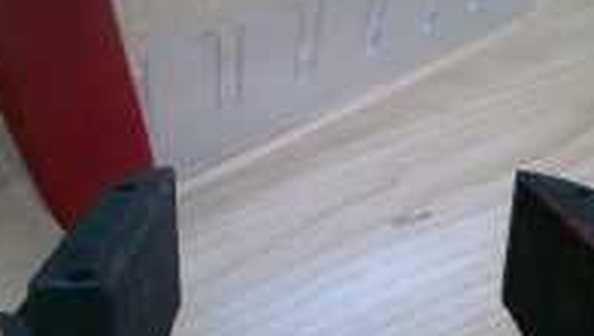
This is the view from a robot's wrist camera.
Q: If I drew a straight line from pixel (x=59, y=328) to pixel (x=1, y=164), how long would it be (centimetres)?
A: Looks like 26.5 centimetres.
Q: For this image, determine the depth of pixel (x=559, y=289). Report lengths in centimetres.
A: 9.5 centimetres or so.
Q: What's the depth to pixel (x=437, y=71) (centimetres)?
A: Roughly 42.0 centimetres.
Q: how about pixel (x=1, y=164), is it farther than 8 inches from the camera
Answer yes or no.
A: yes
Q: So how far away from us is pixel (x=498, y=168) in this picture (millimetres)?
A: Its depth is about 365 millimetres.
